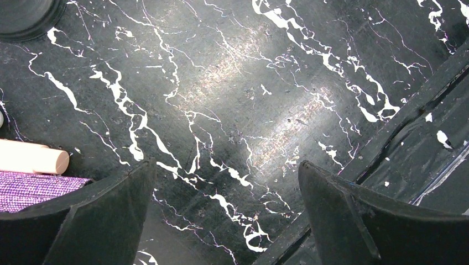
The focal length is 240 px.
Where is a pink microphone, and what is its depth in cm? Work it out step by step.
Location: (30, 157)
Edge pixels: (32, 173), (35, 143)
Size in the image = √((35 − 32)² + (173 − 143)²) = 30 px
Actual size ≈ 2.9 cm
Distance = focal length × actual size / size in the image = 240 × 2.9 / 30 = 23.2 cm
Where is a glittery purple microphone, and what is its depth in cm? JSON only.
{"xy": [33, 187], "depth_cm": 21.4}
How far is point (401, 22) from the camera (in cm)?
28.4
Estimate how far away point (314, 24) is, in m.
0.277
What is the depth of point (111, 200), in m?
0.094
